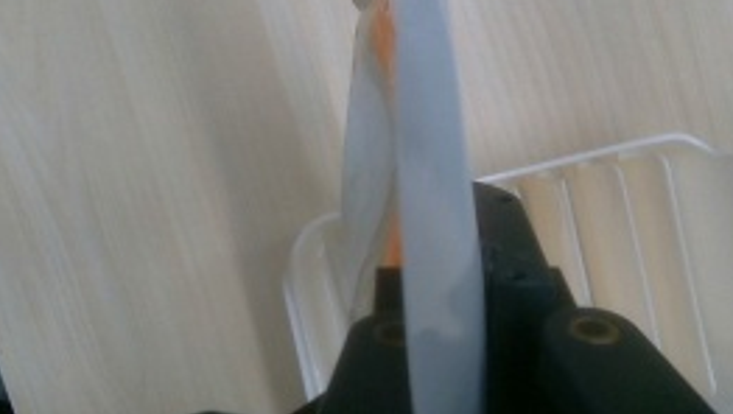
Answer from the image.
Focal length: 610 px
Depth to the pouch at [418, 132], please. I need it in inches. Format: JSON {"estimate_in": 2.9}
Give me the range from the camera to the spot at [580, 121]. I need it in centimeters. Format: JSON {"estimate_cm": 35.6}
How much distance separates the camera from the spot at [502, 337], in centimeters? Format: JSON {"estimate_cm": 7.9}
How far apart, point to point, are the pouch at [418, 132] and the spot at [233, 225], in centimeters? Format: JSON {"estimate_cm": 28.2}
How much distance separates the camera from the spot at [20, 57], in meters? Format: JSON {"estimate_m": 0.334}
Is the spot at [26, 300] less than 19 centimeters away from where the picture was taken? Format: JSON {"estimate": false}
